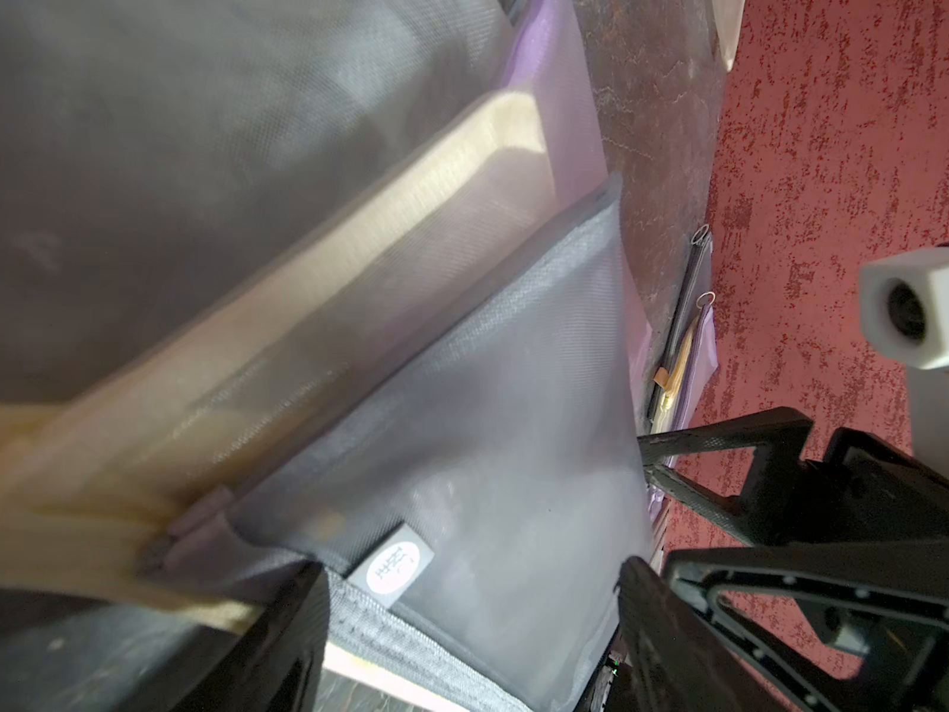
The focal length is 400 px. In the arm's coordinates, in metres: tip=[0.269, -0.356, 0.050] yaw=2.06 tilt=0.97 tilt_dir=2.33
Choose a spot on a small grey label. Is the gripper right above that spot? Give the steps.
Small grey label: at (398, 559)
Spot straight below the gripper: (403, 537)
Error right in the picture ≈ -0.001 m
Error up in the picture ≈ -0.006 m
Picture right, in the arm's axes = (cos(yaw), sin(yaw)) = (cos(2.06), sin(2.06)) = (-0.470, 0.883)
Picture up, in the arm's axes = (-sin(yaw), cos(yaw)) = (-0.883, -0.470)
Move = error right × picture right + error up × picture up = -0.001 × (-0.470, 0.883) + (-0.006) × (-0.883, -0.470) = (0.006, 0.002) m
Goal = tip + move = (0.269, -0.356) + (0.006, 0.002) = (0.275, -0.354) m
Distance to move = √(0.006² + 0.002²) = 0.006 m
Lined up (within 0.02 m)? 0.006 < 0.02, so yes
